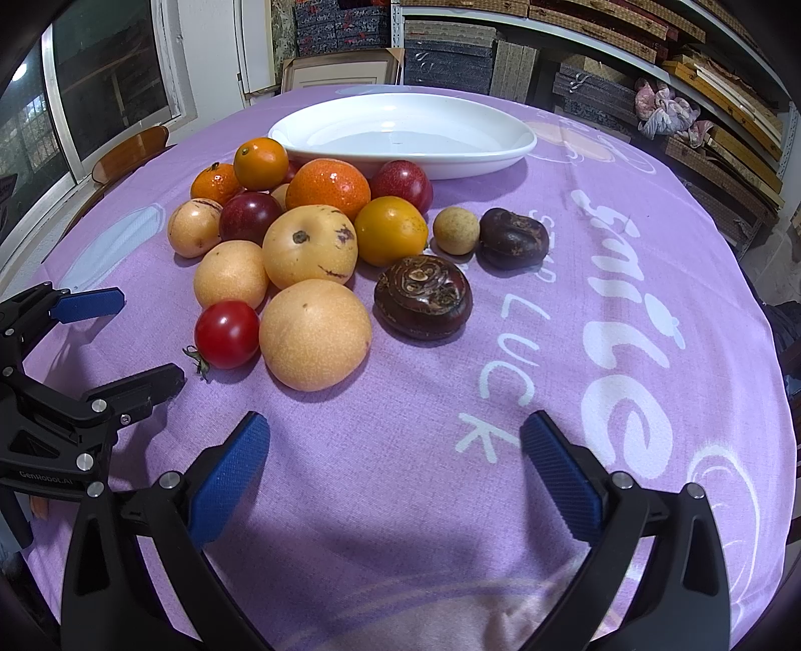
**Question:** With pixel rows counted downward from the top edge, which has the smaller row number, the small tan fruit @ x=457, y=229 or the pale yellow fruit @ x=315, y=333?
**Answer:** The small tan fruit.

**Question:** If this photo were mirrored left-to-right, would the pale yellow fruit @ x=315, y=333 appear on the left or right of the small tan fruit @ x=457, y=229?
**Answer:** Right.

